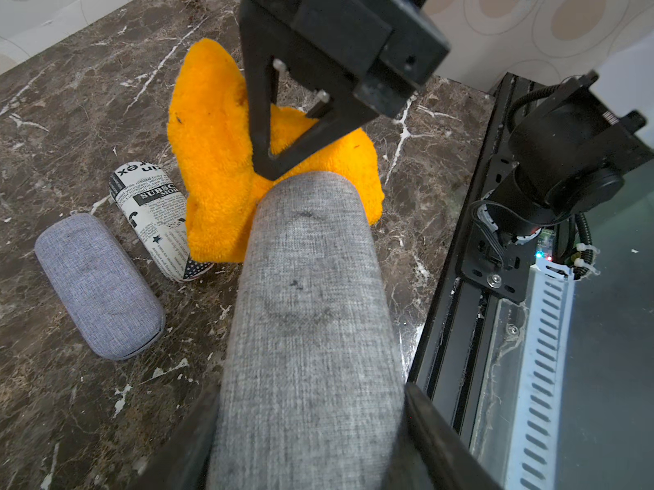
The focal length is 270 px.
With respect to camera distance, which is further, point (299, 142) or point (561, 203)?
point (561, 203)

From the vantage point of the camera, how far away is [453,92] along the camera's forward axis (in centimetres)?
47.8

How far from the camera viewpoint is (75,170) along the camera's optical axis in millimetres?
334

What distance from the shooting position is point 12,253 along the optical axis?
27.9cm

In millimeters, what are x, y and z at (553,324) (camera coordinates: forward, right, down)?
(302, 237, 79)

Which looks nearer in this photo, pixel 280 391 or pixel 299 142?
pixel 280 391

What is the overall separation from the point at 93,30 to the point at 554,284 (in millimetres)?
806

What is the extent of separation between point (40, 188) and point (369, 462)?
1.497 feet

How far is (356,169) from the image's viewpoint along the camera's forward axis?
160mm

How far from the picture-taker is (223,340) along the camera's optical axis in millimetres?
263

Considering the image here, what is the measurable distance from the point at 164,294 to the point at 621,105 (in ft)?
1.328

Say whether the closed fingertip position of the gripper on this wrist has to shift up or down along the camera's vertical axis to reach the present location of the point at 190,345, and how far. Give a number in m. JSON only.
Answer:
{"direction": "down", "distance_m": 0.041}

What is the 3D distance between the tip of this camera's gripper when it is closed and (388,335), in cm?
3.4

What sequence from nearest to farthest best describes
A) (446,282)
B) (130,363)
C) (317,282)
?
(317,282)
(130,363)
(446,282)

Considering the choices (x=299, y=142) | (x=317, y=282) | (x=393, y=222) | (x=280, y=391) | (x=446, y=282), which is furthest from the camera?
(x=393, y=222)

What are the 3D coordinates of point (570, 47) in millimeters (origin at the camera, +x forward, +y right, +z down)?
(459, 386, -295)

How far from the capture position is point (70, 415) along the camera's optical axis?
0.733ft

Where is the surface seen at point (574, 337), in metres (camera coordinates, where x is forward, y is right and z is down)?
(0.298, 0.255, 0.090)

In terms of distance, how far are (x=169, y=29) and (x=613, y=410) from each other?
0.793m

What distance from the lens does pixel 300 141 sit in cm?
14.2

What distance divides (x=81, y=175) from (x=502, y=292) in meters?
0.518

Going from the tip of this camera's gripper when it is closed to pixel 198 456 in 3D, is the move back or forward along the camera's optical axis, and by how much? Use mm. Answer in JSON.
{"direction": "back", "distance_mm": 26}

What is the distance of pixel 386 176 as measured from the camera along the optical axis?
0.379 m

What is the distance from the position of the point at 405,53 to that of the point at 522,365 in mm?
305

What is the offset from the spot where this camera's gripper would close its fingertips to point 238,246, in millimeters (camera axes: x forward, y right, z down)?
(65, -48, -50)

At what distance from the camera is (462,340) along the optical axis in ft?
0.945

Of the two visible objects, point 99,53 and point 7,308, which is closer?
point 7,308
